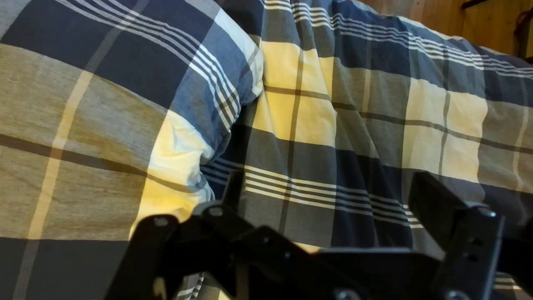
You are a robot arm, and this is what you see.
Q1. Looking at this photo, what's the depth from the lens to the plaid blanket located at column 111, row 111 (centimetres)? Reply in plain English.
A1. Approximately 26.7 centimetres.

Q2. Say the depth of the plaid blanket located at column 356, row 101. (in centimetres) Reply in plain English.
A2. Approximately 51.9 centimetres.

